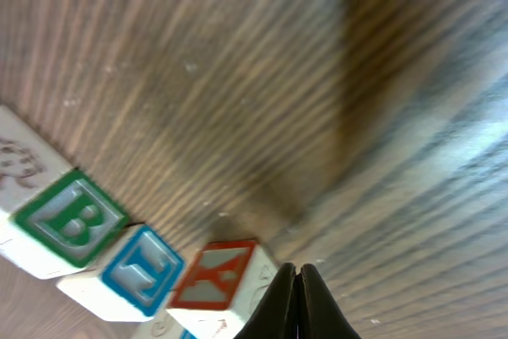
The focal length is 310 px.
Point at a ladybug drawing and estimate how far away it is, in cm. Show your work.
Pixel: (20, 165)
Opposite edges: (21, 144), (21, 186)
Apparent span = 186 − 144 = 42 px
Physical span ≈ 1.5 cm
Distance from the camera = focal length × physical span ÷ apparent span = 310 × 1.5 ÷ 42 = 11.1 cm
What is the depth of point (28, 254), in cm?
11.1
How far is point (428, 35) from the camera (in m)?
0.06
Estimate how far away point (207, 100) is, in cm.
8.6
